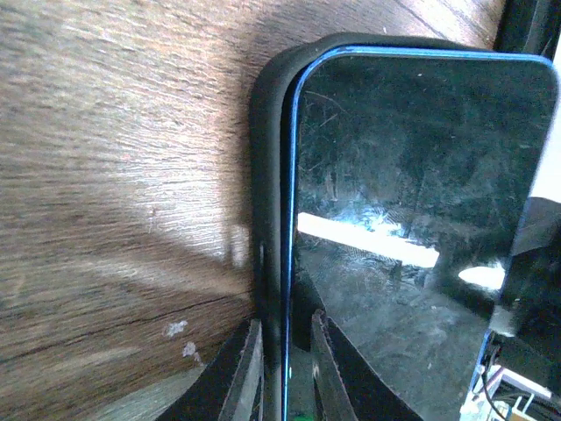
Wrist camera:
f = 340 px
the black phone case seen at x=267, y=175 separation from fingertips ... 4.7cm
